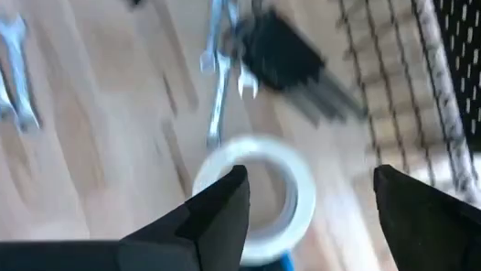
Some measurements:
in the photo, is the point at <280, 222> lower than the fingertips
Yes.
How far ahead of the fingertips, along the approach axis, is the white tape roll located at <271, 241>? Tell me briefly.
Something like 12.6 cm.
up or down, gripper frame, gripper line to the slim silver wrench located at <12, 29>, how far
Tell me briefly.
Moving 4.4 cm up aligns it.
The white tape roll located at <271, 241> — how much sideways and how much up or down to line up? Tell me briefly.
Move 2.4 cm left and 14.2 cm down.
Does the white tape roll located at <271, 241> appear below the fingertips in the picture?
Yes.
